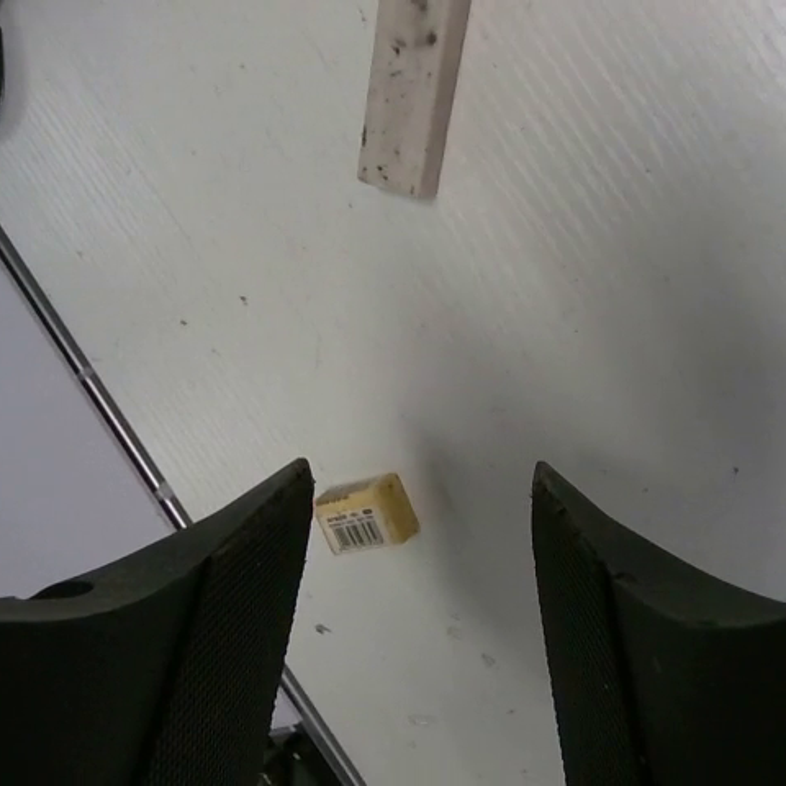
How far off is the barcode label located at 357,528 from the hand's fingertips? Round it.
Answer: I'd put it at 8 cm.
